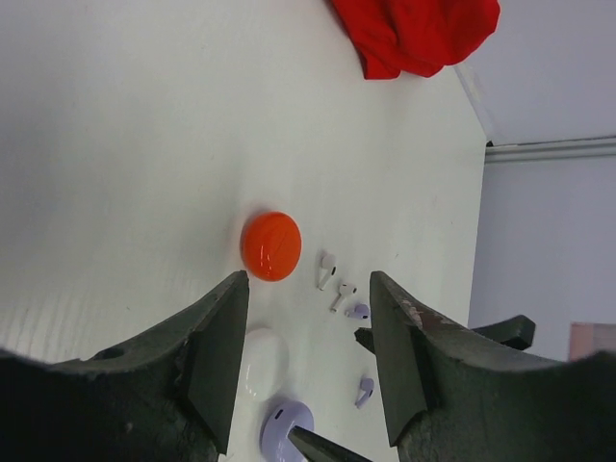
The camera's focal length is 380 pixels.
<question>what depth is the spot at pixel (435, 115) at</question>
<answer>55.2 cm</answer>
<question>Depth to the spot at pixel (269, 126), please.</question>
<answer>27.2 cm</answer>
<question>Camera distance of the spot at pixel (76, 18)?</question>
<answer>16.8 cm</answer>
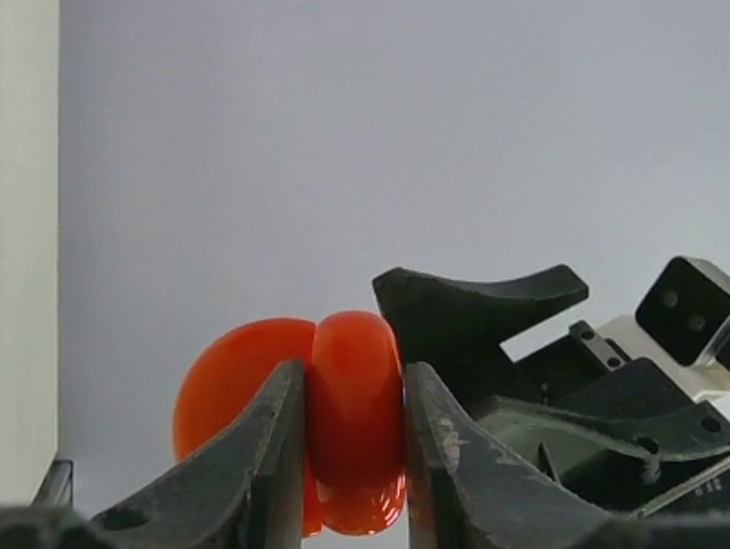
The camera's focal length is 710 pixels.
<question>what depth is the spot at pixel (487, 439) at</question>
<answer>10.1 cm</answer>
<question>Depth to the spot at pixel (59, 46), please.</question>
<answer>71.1 cm</answer>
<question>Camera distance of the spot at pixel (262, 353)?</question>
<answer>16.3 cm</answer>
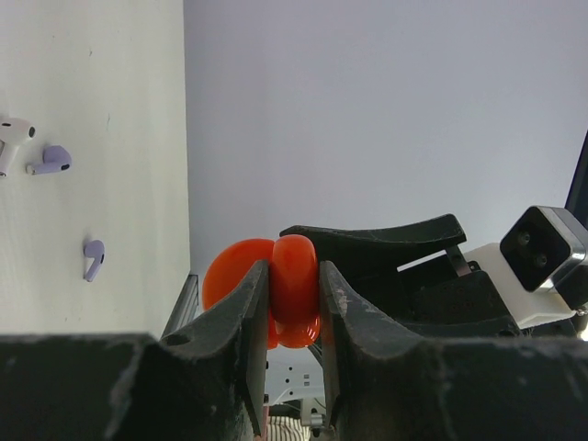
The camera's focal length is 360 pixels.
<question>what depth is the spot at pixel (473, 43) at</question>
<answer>74.9 cm</answer>
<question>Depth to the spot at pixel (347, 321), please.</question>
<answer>8.6 cm</answer>
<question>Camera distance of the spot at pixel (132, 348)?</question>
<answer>3.4 cm</answer>
